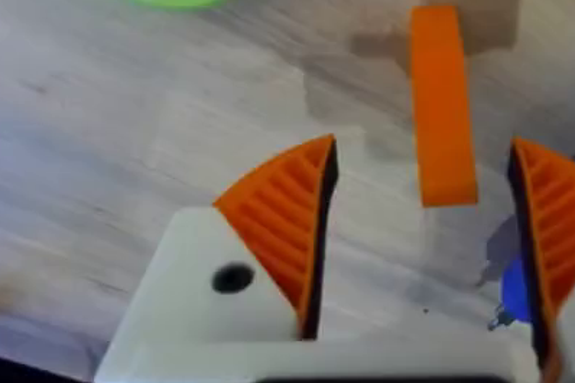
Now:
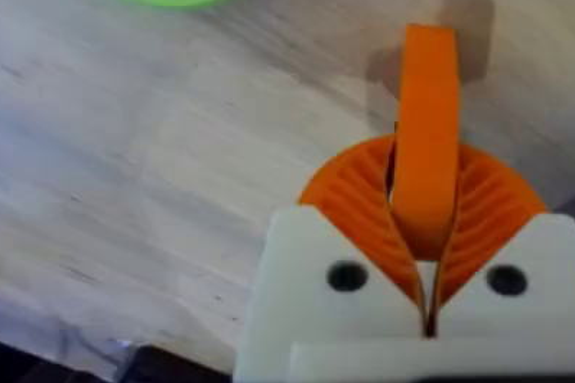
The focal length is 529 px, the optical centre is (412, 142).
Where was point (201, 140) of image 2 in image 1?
[215, 138]
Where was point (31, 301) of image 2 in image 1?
[57, 318]
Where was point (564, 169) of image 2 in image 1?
[557, 133]
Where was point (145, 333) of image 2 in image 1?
hidden
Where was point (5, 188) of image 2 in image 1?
[29, 204]
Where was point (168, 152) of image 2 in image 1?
[184, 153]
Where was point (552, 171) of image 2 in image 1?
[547, 136]
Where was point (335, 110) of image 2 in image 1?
[340, 96]
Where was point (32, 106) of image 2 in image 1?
[53, 119]
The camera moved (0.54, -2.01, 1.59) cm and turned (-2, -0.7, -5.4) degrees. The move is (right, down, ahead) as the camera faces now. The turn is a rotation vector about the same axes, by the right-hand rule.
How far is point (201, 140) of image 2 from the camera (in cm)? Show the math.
In image 1: (215, 138)
Lens distortion: small
Without the rotation = (215, 138) rotated by (2, 0.7, 5.4) degrees = (224, 101)
Disparity in y = 101 − 140 = -39 px
Pixels from centre = 101 − 142 = -41 px
Depth = (focal length × move down − pixels from centre × move ahead) ÷ disparity = (529 × (-2.01) − (-41) × 1.59) ÷ (-39) = (-1063.29 − (-65.19)) ÷ (-39) = -998.1 ÷ (-39) = 25.6 cm
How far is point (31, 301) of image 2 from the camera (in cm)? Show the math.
In image 1: (57, 318)
Lens distortion: small
Without the rotation = (57, 318) rotated by (2, 0.7, 5.4) degrees = (56, 263)
Disparity in y = 263 − 301 = -38 px
Pixels from centre = 263 − 142 = 121 px
Depth = (focal length × move down − pixels from centre × move ahead) ÷ disparity = (529 × (-2.01) − 121 × 1.59) ÷ (-38) = (-1063.29 − 192.39) ÷ (-38) = -1255.68 ÷ (-38) = 33.0 cm
